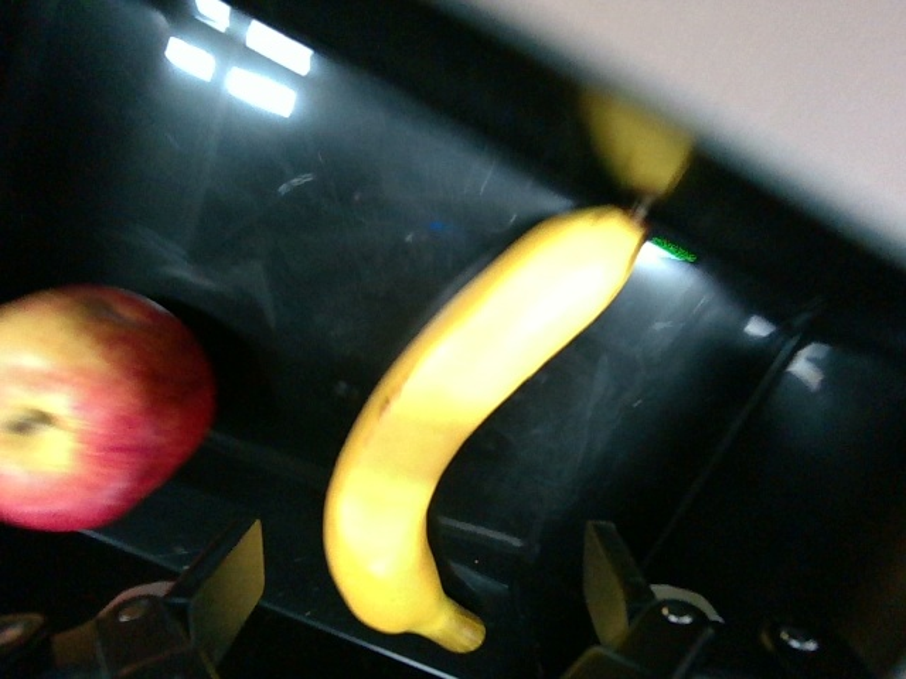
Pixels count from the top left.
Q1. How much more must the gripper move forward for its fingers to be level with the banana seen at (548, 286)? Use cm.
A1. 1.2

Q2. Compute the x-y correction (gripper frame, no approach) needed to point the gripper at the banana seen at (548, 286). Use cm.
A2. right by 3.8; up by 8.0

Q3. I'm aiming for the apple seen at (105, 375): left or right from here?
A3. left

